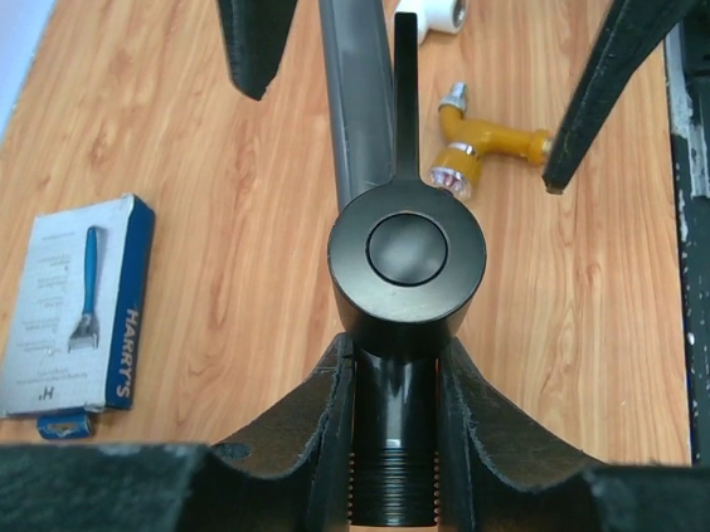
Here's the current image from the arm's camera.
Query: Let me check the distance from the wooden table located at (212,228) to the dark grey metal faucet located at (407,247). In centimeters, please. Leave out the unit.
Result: 43.1
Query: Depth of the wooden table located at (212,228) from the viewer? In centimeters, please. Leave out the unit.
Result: 51.0
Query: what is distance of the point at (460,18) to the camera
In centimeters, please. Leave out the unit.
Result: 48.9
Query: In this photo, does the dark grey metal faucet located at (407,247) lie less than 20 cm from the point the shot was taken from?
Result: yep
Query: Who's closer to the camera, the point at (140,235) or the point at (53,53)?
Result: point at (140,235)
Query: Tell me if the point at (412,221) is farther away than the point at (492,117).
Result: nope
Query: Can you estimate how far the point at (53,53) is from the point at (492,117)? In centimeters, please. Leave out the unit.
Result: 56.0
